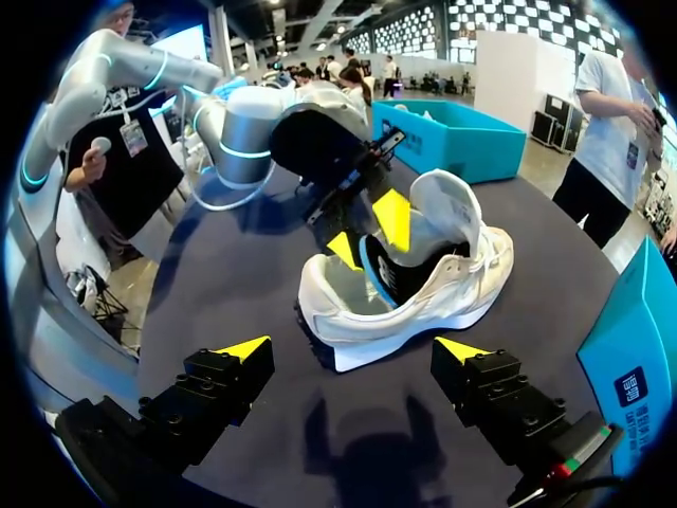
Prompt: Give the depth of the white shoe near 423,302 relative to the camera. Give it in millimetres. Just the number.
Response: 169

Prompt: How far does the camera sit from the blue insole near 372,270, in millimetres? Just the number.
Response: 157

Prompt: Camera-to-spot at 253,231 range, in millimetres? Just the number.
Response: 395

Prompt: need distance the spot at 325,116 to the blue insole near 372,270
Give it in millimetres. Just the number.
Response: 136

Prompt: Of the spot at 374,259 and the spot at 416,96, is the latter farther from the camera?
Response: Yes.

